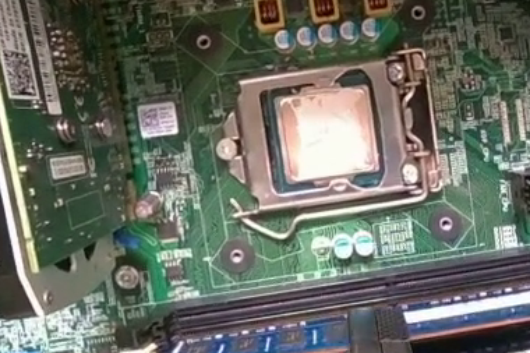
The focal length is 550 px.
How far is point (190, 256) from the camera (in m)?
0.194
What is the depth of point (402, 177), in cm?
19.4
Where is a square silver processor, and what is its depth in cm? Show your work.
Location: (327, 126)
Opposite edges: (281, 139), (373, 127)
Apparent size = √((373 − 281)² + (139 − 127)²) = 93 px
Real size ≈ 3.2 cm
Depth = focal length × real size / apparent size = 550 × 3.2 / 93 = 18.9 cm
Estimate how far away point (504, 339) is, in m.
0.179
